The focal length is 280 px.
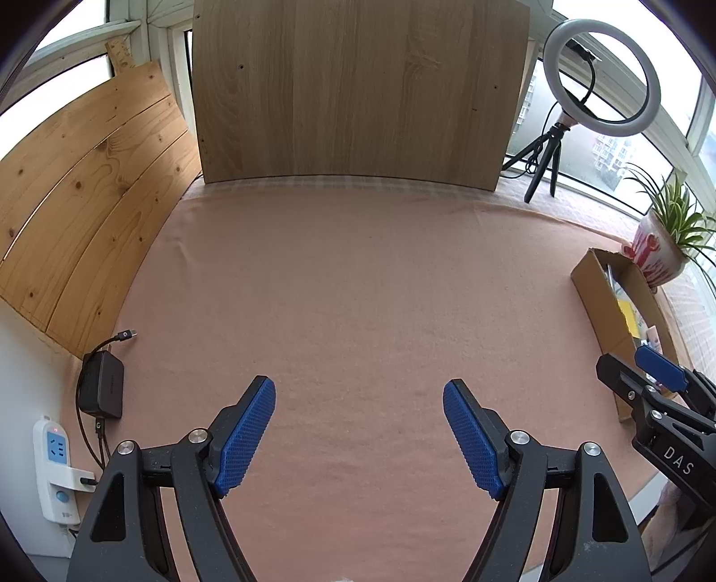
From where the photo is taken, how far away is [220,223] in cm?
35.1

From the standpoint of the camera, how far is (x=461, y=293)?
0.311 meters

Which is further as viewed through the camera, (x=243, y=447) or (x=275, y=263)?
(x=275, y=263)

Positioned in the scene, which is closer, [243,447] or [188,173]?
[243,447]

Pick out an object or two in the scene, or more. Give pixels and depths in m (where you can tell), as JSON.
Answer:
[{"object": "wooden board", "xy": [358, 89], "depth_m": 0.328}, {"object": "black charger", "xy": [103, 385]}]

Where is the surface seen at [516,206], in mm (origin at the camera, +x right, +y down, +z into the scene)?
(302, -191, 446)

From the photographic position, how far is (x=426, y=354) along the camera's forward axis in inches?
10.42

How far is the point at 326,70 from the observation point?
30.0 cm

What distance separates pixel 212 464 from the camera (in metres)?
0.060

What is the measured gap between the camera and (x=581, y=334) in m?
0.292

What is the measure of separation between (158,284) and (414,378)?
326mm

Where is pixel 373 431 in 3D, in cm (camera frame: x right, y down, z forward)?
(1.2, 10.9, 22.0)

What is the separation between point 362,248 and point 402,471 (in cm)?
25.4

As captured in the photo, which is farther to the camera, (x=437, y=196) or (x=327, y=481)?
(x=437, y=196)

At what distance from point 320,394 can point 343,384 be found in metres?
0.023

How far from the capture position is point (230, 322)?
26.6cm

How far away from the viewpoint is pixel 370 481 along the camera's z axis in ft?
0.641

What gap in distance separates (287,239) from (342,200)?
113mm
